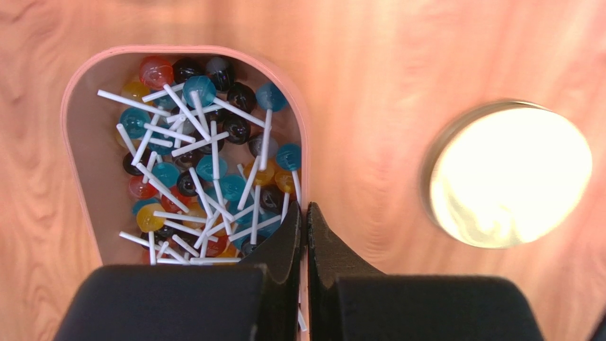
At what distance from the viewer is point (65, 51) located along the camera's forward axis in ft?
0.508

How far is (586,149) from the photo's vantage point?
158 millimetres

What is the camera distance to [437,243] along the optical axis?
192 mm

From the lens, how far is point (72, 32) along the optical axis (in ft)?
0.498

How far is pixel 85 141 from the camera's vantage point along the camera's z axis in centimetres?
14.7

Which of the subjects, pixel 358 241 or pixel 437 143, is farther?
pixel 358 241

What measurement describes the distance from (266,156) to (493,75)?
12.4 cm

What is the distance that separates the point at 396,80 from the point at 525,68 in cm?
6.6

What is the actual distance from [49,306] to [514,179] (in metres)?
0.309

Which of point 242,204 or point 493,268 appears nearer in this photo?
point 242,204

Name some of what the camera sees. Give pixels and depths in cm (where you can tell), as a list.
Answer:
- lollipops (206, 167): 15.2 cm
- pink tray (74, 157)
- worktop (399, 57): 15.5 cm
- round lid (511, 173): 16.3 cm

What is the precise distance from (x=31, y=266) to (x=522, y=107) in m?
0.308

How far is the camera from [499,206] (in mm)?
170

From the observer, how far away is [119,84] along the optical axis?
0.148m

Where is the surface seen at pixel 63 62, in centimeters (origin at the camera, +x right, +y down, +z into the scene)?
(-12.6, -5.7, 15.7)

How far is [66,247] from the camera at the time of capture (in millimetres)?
196

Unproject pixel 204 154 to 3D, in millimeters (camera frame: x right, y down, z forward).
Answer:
(-51, -10, 154)

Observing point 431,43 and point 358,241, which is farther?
point 358,241
